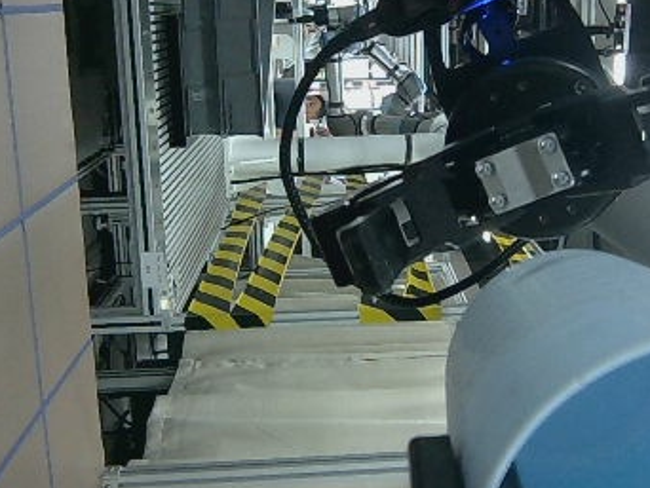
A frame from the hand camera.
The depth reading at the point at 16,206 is 1.04 metres.
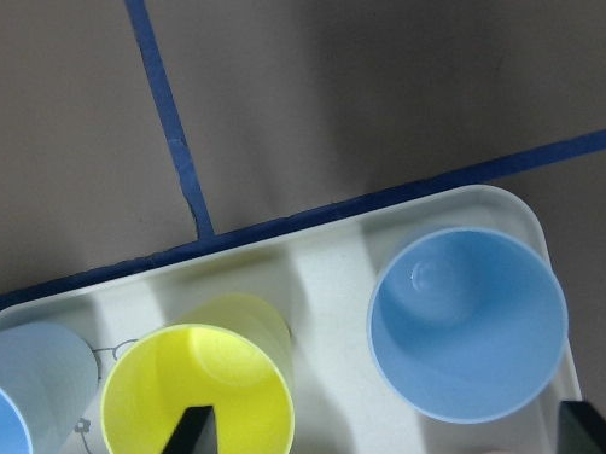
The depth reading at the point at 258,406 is 0.28 metres.
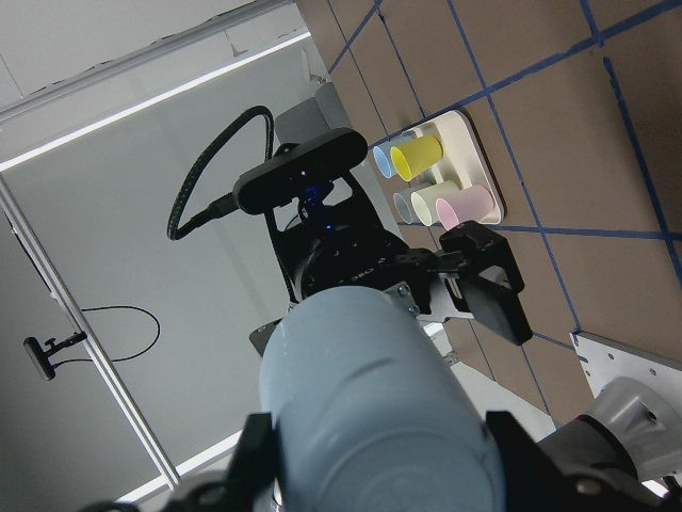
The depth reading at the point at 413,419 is 0.13 metres.
